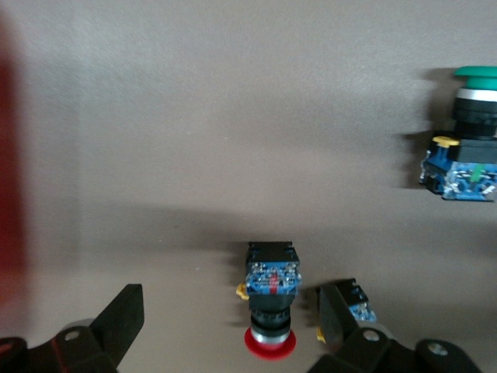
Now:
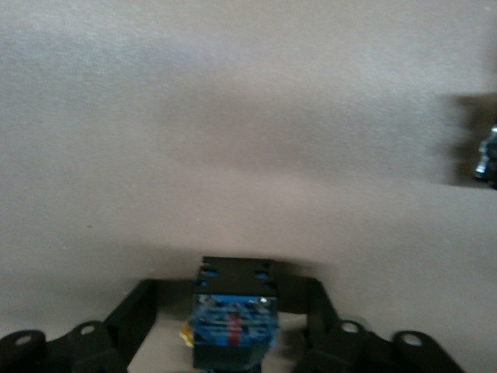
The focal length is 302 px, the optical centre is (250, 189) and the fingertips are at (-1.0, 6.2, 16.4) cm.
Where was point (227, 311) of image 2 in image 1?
[269, 272]
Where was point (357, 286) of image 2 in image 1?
[349, 256]
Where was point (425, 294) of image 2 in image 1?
[394, 260]
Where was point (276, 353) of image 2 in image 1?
[297, 305]
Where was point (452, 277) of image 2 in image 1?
[412, 247]
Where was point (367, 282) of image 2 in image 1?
[356, 253]
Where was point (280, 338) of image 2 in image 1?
[300, 295]
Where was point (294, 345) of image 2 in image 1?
[309, 300]
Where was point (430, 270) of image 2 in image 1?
[397, 244]
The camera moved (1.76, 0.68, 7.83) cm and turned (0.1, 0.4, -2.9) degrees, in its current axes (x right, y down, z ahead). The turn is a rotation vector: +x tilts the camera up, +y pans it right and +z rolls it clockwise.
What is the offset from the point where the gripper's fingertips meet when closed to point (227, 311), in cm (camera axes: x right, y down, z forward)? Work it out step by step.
Same point in image 1: (269, 272)
Lens distortion: small
Without the rotation = (269, 272) rotated by (-0.1, -0.4, 2.9) degrees = (263, 273)
Shift in y = 273 - 311 = -38 px
Pixels from centre = 273 - 189 = 84 px
Depth = (focal length · move down - pixels from centre · move ahead) / shift = (302 · 0.68 - 84 · 7.83) / (-38) = (205.36 - 657.72) / (-38) = -452.36 / (-38) = 11.9 cm
Right of the camera = (x - centre x) · depth / focal length = (227 - 250) · 11.9 / 302 = -0.9 cm
Down from the camera = (y - centre y) · depth / focal length = (311 - 189) · 11.9 / 302 = 4.8 cm
From the fingertips = (right, down, depth) - fingertips = (-0.9, 4.8, 11.9) - (-1.0, 6.2, 16.4) = (0.1, -1.4, -4.5) cm
Would closing now pinch that exact spot? no
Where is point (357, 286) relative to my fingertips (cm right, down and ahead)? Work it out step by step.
Same point in image 1: (349, 256)
Lens distortion: small
Without the rotation = (349, 256) rotated by (-0.1, -0.4, 2.9) degrees = (343, 261)
Shift in y = 261 - 286 = -25 px
Pixels from centre = 261 - 189 = 72 px
Depth = (focal length · move down - pixels from centre · move ahead) / shift = (302 · 0.68 - 72 · 7.83) / (-25) = (205.36 - 563.76) / (-25) = -358.4 / (-25) = 14.3 cm
Right of the camera = (x - centre x) · depth / focal length = (357 - 250) · 14.3 / 302 = 5.1 cm
Down from the camera = (y - centre y) · depth / focal length = (286 - 189) · 14.3 / 302 = 4.6 cm
From the fingertips = (right, down, depth) - fingertips = (5.1, 4.6, 14.3) - (-1.0, 6.2, 16.4) = (6.1, -1.6, -2.1) cm
Would closing now pinch that exact spot? no
